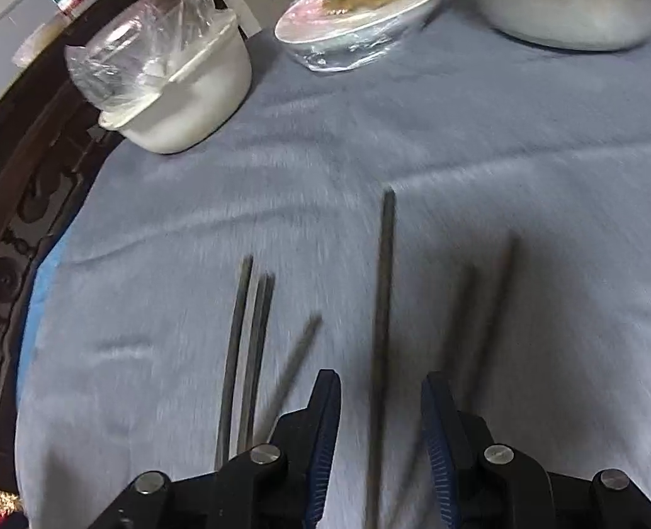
Who is nearer to the camera, the point at (618, 130) or the point at (636, 305)?
The point at (636, 305).

Who is nearer to the camera, the point at (362, 367) or the point at (465, 455)?
The point at (465, 455).

Who is nearer to the camera, the point at (257, 288) or the point at (579, 460)?
The point at (579, 460).

What's the range from the camera to the point at (629, 320), in inches?
5.3 inches.

If you measured straight from the point at (257, 288) to the point at (579, 460) with a ruler, what would you get, in inches?
7.9 inches.

